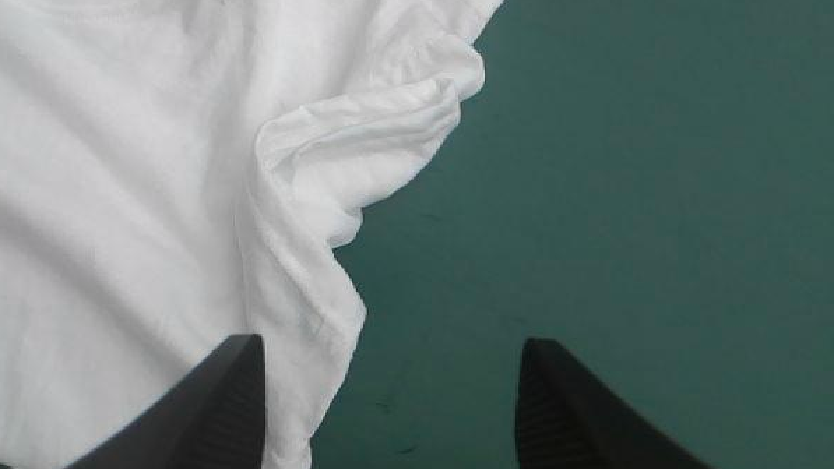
Query: what move, relative to the hand itself, reaches the wrinkled sleeve near column 375, row 127
[centimeters] Just the number. Use signs: + is left and down and forward.
Result: (0.6, -0.7, 15.8)
